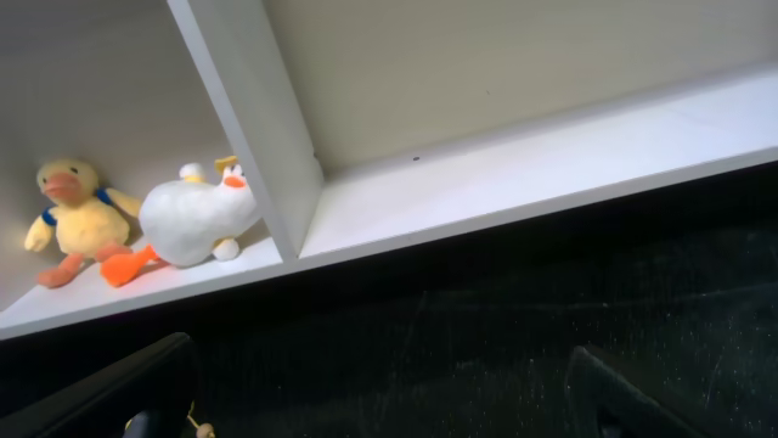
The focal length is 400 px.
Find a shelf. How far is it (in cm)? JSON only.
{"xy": [548, 170], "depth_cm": 34.4}
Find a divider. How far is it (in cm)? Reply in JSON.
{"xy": [248, 122], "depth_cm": 29.2}
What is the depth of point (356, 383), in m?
0.31
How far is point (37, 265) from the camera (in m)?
0.42
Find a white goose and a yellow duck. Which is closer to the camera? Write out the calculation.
White goose: pixel (193, 218), depth: about 33.0 cm
Yellow duck: pixel (73, 208), depth: about 41.1 cm
Compare the depths: 33.0 < 41.1
Closer to the camera: white goose
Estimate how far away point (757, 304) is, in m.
0.28
